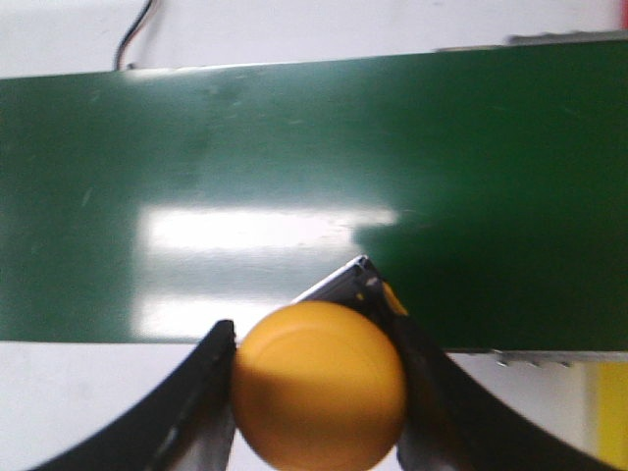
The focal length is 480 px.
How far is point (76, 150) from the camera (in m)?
0.271
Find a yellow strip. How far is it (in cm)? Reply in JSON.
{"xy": [614, 412], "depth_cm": 26.8}
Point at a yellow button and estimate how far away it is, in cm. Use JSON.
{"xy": [321, 385], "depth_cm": 9.3}
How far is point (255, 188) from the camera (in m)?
0.255
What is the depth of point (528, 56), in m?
0.235
